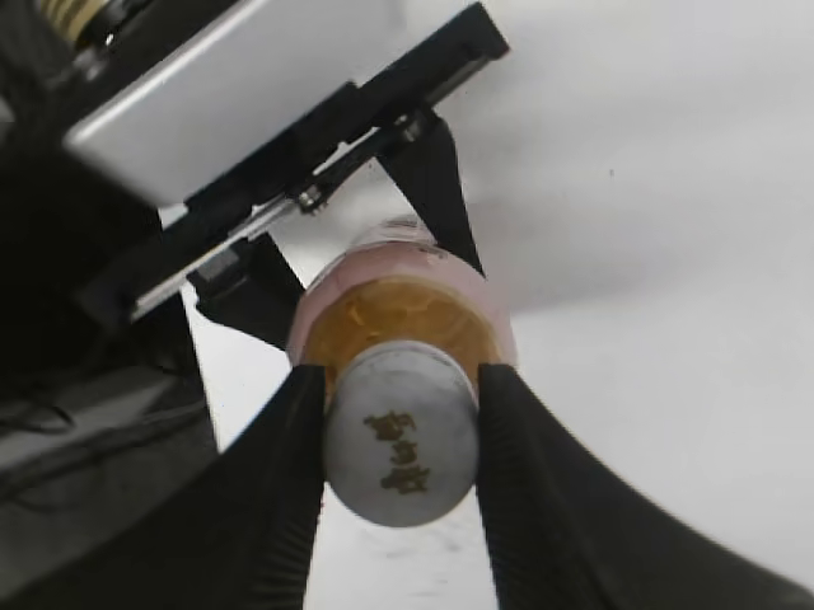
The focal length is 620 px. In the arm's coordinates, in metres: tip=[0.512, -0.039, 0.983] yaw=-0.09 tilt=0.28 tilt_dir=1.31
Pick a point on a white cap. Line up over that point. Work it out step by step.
White cap: pixel (401, 436)
Where the gripper would land: (404, 412)
Offset right in the image ~ -0.002 m
Offset up in the image ~ 0.000 m
Image right, in the arm's axes = (cos(yaw), sin(yaw)) = (cos(-0.09), sin(-0.09)) = (0.996, -0.090)
Image up, in the arm's axes = (-sin(yaw), cos(yaw)) = (0.090, 0.996)
Move = offset right * image right + offset up * image up = -0.002 * (0.996, -0.090) + 0.000 * (0.090, 0.996) = (-0.002, 0.000) m
New position = tip + move = (0.512, -0.039) + (-0.002, 0.000) = (0.510, -0.039) m
Length of the move = sqrt((-0.002)**2 + 0.000**2) = 0.002 m
Lined up before the move (within 0.02 m)? 0.002 < 0.02, so yes
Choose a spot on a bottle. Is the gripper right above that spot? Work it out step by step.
Bottle: pixel (396, 311)
Where the gripper would land: (404, 412)
Offset right in the image ~ 0.000 m
Offset up in the image ~ 0.014 m
Image right, in the arm's axes = (cos(yaw), sin(yaw)) = (cos(-0.09), sin(-0.09)) = (0.996, -0.090)
Image up, in the arm's axes = (-sin(yaw), cos(yaw)) = (0.090, 0.996)
Move = offset right * image right + offset up * image up = 0.000 * (0.996, -0.090) + 0.014 * (0.090, 0.996) = (0.001, 0.014) m
New position = tip + move = (0.512, -0.039) + (0.001, 0.014) = (0.513, -0.025) m
Length of the move = sqrt(0.001**2 + 0.014**2) = 0.014 m
Lined up (within 0.02 m)? 0.014 < 0.02, so yes
